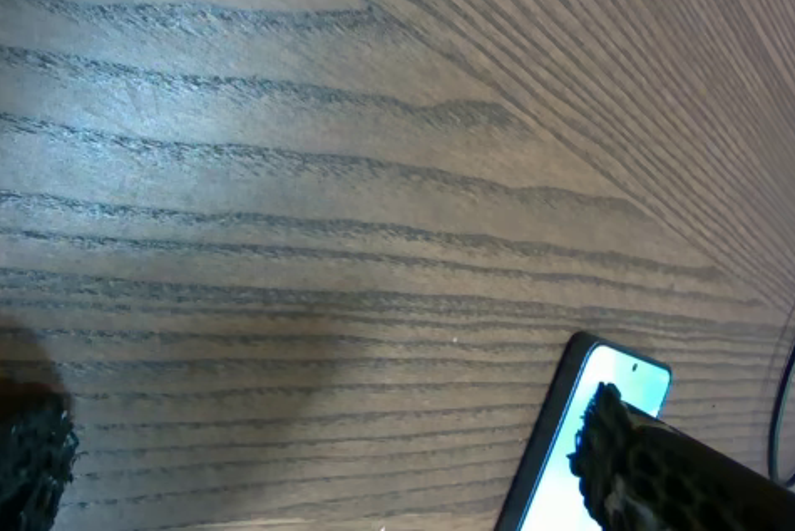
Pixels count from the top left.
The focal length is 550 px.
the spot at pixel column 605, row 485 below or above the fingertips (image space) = below
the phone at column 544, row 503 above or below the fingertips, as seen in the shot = below
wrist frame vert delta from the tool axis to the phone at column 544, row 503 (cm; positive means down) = 10
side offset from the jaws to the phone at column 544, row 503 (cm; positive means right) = 8
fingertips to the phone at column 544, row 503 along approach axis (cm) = 6
